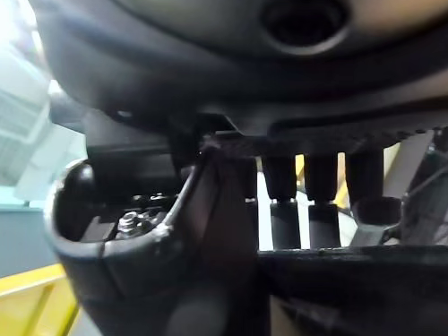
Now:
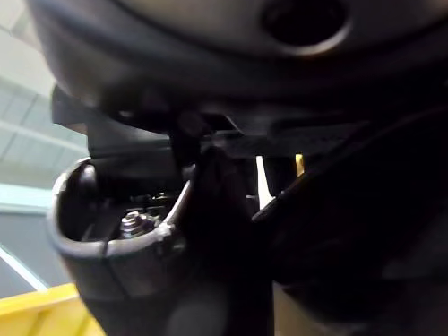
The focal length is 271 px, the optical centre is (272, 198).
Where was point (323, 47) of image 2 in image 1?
moved
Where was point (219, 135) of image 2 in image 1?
on the gripper
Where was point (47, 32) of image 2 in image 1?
on the gripper
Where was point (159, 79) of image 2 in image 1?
on the gripper
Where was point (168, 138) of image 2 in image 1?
on the gripper
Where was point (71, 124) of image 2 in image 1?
on the gripper
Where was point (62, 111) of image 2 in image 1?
on the gripper
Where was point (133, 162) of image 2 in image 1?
on the gripper
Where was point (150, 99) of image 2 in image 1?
on the gripper
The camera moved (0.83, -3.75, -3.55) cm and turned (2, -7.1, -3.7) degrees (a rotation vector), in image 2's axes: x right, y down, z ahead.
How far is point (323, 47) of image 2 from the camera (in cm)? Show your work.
Match in image 1: it moved, so can't triangulate
Estimated depth ≈ 4.9 cm
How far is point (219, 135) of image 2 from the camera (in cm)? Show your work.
Match in image 1: it moves with the camera, so can't triangulate
Estimated depth ≈ 7.3 cm
